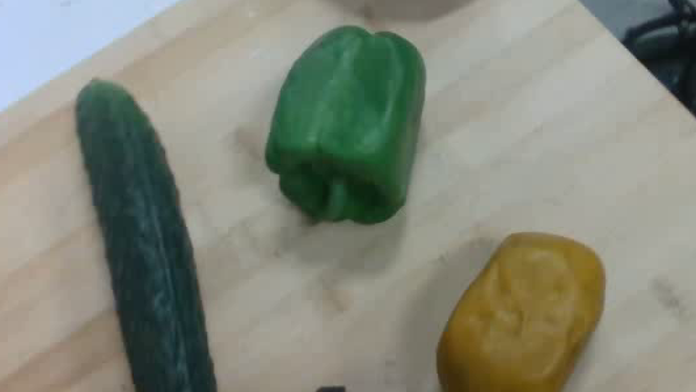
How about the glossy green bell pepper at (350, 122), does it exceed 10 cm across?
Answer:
No
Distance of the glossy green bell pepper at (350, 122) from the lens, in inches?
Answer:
13.8 in
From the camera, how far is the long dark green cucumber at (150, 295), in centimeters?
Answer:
36.3 cm
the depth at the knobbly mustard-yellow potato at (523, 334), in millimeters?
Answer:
327 mm
